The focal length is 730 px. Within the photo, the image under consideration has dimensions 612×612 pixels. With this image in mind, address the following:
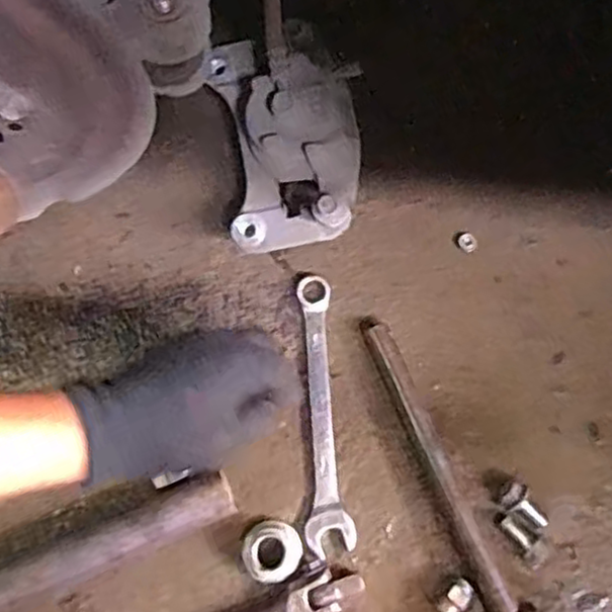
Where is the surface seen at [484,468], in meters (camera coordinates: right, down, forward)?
(0.132, 0.120, 0.545)

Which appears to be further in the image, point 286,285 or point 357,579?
point 286,285

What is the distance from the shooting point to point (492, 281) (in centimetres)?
58.0

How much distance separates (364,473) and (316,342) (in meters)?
0.104

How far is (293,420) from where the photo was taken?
1.819ft

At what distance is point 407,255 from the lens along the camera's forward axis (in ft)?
1.949

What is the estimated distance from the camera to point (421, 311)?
1.899ft

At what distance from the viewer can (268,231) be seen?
55.0 centimetres

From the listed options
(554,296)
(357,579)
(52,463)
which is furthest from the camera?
(554,296)

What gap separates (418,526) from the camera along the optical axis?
531 mm

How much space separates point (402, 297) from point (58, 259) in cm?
28.3

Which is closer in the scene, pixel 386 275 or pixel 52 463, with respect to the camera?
pixel 52 463

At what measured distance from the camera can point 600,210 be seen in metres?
0.586

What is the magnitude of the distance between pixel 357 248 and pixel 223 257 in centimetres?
11.0

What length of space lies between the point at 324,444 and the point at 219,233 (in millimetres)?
190

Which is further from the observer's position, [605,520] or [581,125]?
[581,125]

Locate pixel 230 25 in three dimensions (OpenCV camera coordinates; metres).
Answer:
(-0.057, -0.212, 0.542)

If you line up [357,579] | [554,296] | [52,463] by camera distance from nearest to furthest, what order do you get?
[52,463], [357,579], [554,296]

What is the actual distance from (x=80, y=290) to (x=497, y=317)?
1.098ft

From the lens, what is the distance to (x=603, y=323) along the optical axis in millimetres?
564

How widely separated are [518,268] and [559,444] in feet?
0.458

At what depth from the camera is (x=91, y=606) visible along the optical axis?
0.534 metres

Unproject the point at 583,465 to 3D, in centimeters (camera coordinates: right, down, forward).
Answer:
(20.5, 11.8, 54.1)
